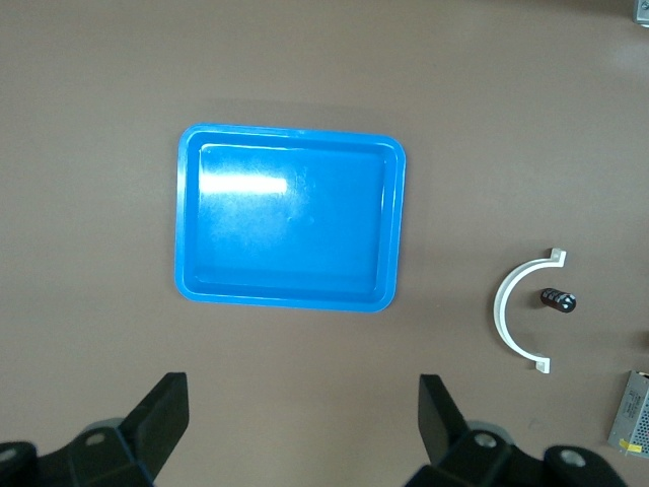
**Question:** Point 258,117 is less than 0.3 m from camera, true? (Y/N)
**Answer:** N

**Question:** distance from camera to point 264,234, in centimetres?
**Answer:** 61.2 cm

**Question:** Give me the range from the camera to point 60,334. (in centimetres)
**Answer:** 62.1 cm

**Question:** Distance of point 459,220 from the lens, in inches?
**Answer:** 24.3 in

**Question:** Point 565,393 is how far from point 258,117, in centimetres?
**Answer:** 67.1 cm

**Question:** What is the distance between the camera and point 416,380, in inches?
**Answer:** 25.3 in

